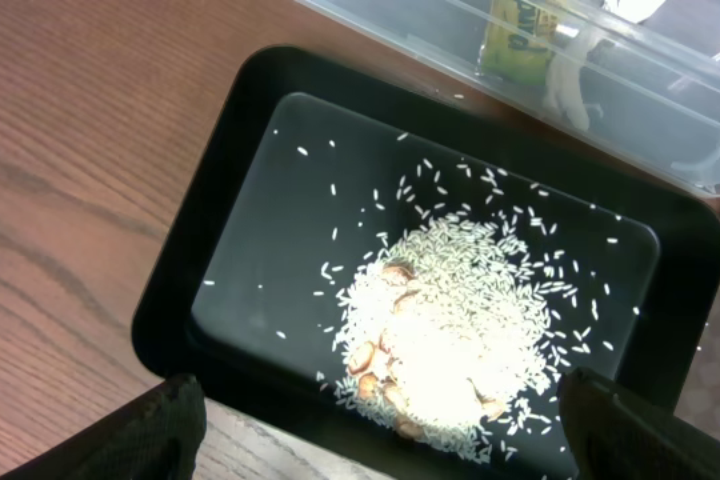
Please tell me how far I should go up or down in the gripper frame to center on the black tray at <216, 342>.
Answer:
Go 9.7 cm down.
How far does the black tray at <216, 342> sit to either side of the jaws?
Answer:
It's 9.7 cm to the left.
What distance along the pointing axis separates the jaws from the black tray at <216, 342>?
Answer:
13.6 cm in the pointing direction.
